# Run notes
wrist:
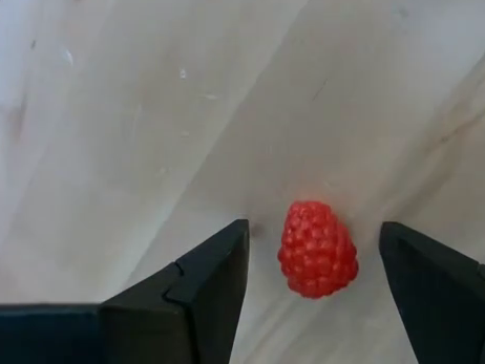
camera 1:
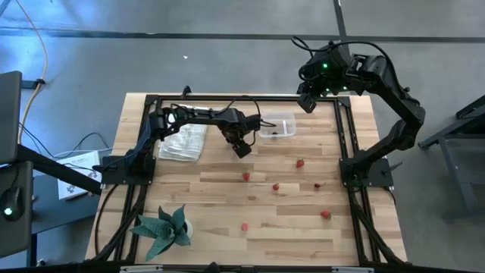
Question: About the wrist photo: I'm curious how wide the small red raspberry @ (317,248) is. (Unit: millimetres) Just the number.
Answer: 22

